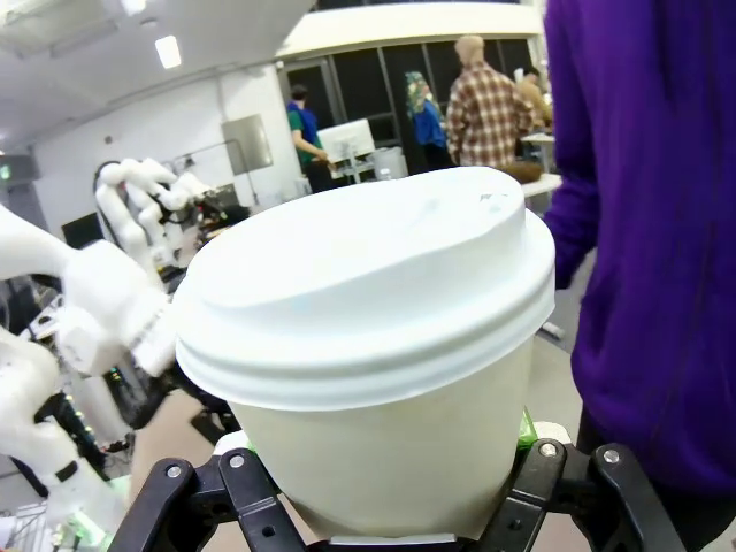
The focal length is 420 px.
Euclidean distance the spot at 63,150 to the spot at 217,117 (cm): 235.7
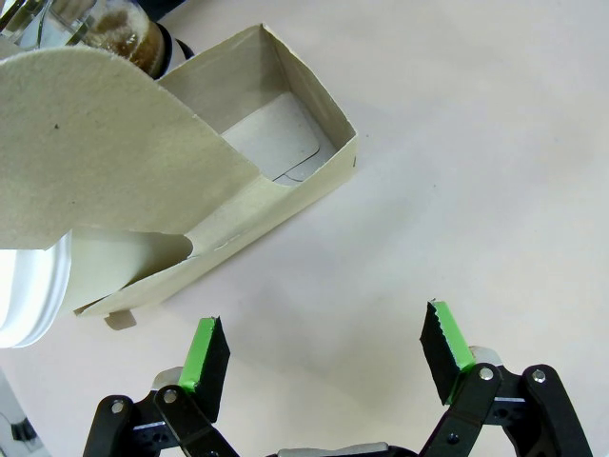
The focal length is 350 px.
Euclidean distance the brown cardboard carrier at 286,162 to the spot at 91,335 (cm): 23.1
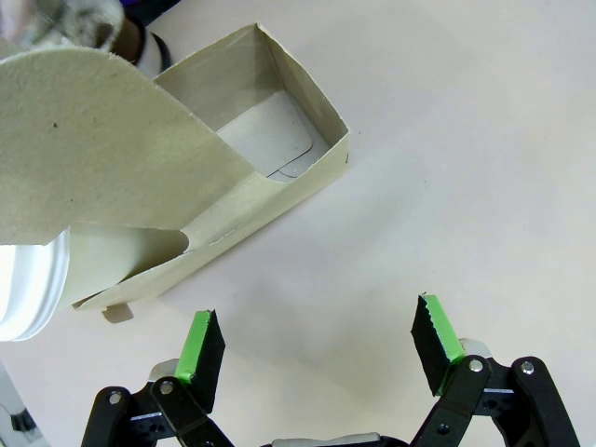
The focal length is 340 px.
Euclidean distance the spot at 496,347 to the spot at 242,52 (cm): 27.2
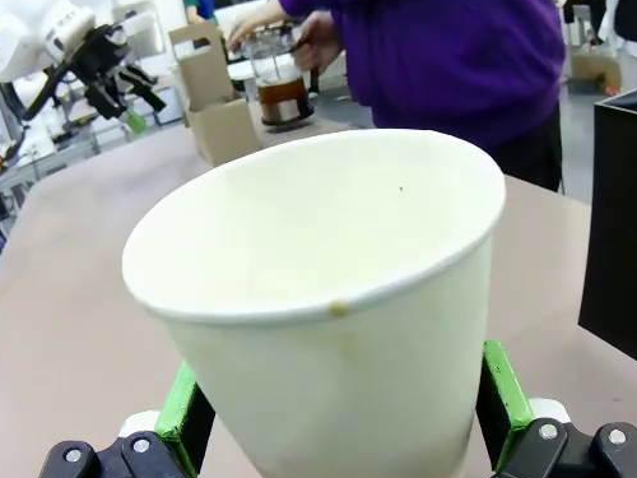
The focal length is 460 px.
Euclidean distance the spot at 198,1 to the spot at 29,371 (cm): 435.2
